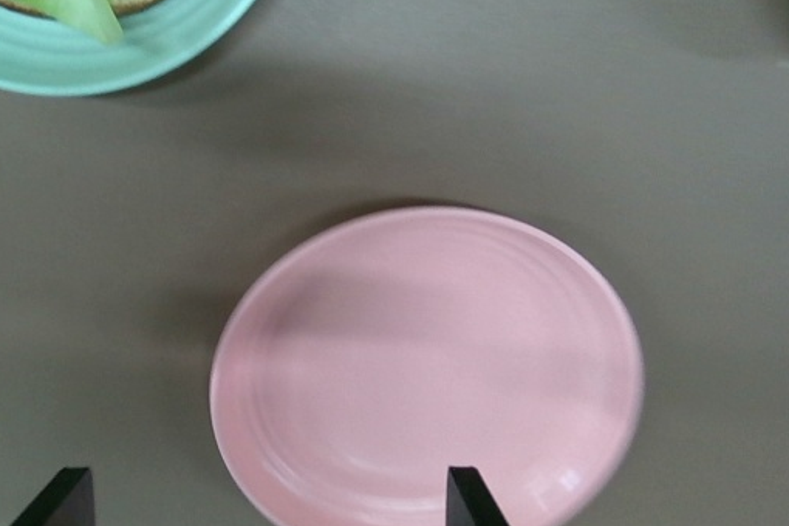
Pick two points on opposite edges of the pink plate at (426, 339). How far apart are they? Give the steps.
Actual span ≈ 19.7 cm
Edges: (220, 449), (630, 320)
Span in pixels = √((630 − 220)² + (449 − 320)²) = 430 px
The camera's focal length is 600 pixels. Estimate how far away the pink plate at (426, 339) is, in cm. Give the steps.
Depth = focal length × actual span / span in pixels = 600 × 19.7 / 430 = 27.5 cm
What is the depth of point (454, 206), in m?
0.272
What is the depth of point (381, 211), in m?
0.274
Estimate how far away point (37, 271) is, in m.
0.286
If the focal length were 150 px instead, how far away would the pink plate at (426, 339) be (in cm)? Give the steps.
Depth = focal length × actual span / span in pixels = 150 × 19.7 / 430 = 6.9 cm
